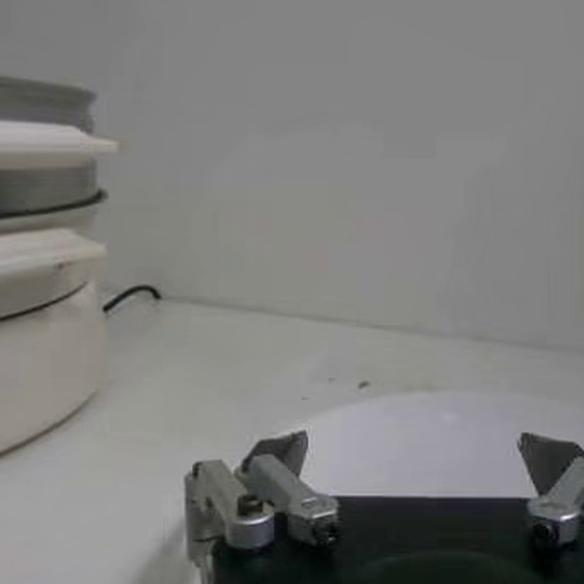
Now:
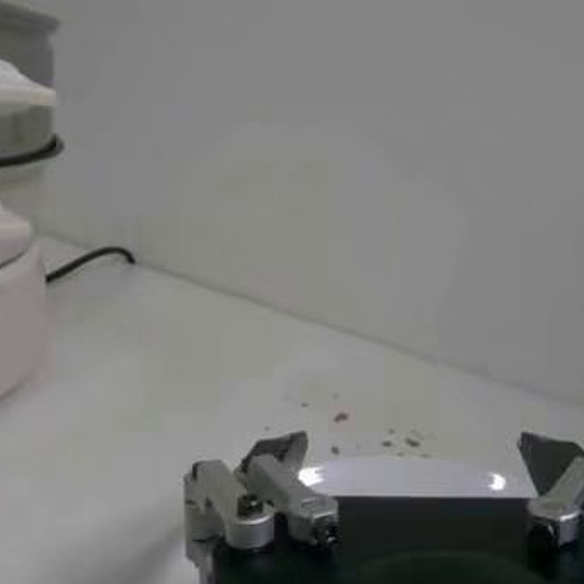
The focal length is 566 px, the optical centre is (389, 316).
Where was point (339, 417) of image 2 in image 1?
[365, 386]
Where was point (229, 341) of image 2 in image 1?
[258, 344]
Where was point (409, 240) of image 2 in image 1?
[400, 234]
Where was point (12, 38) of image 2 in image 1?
[68, 108]
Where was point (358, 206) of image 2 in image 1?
[351, 213]
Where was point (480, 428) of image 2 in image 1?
[488, 379]
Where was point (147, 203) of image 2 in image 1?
[165, 243]
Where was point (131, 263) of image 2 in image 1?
[158, 298]
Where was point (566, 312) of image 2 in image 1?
[546, 272]
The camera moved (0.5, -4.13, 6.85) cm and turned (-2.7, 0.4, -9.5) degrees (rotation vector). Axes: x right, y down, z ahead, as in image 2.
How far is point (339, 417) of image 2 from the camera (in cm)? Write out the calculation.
In image 1: (365, 386)
Lens distortion: small
With the camera's turn undone = (365, 386) rotated by (2.7, -0.4, 9.5) degrees = (352, 354)
Parallax in y = 354 - 417 = -63 px
Pixels from centre = 354 - 316 = 38 px
Depth = (focal length * move down - pixels from centre * move ahead) / parallax = (566 * (-4.13) - 38 * 6.85) / (-63) = (-2337.58 - 260.3) / (-63) = -2597.88 / (-63) = 41.2 cm
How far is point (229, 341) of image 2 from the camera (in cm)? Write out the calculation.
In image 1: (258, 344)
Lens distortion: small
With the camera's turn undone = (258, 344) rotated by (2.7, -0.4, 9.5) degrees = (253, 295)
Parallax in y = 295 - 341 = -46 px
Pixels from centre = 295 - 316 = -21 px
Depth = (focal length * move down - pixels from centre * move ahead) / parallax = (566 * (-4.13) - (-21) * 6.85) / (-46) = (-2337.58 - (-143.85)) / (-46) = -2193.73 / (-46) = 47.7 cm
